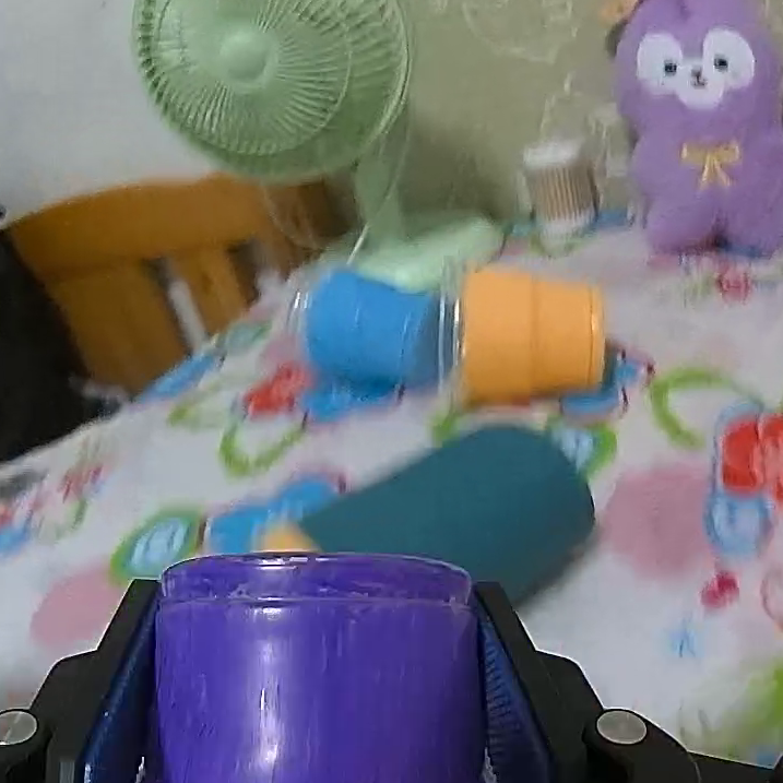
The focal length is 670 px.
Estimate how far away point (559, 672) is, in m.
0.087
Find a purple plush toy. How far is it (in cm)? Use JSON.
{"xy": [716, 164], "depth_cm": 38.2}
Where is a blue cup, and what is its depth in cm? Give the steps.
Pixel: (365, 332)
Edge pixels: (367, 384), (378, 282)
Span in the image = √((378 - 367)² + (384 - 282)²) = 103 px
True span ≈ 5.9 cm
Depth = focal length × true span / span in the image = 670 × 5.9 / 103 = 38.4 cm
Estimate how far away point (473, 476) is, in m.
0.219
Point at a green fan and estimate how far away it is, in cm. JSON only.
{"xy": [268, 26], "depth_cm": 39.7}
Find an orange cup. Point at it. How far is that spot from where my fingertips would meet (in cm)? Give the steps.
Where the fingertips would meet: pixel (320, 611), depth ≈ 12.9 cm
Orange cup: pixel (529, 336), depth ≈ 30.6 cm
Ahead = object depth - fingertip depth = 30.6 - 12.9 = 17.7 cm
Right of the fingertips ≈ 10.0 cm
Down from the fingertips ≈ -7.9 cm
Straight-line distance = √(ahead² + right² + down²) = √(17.7² + 10.0² + (-7.9)²) = 21.8 cm
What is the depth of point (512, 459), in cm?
22.2
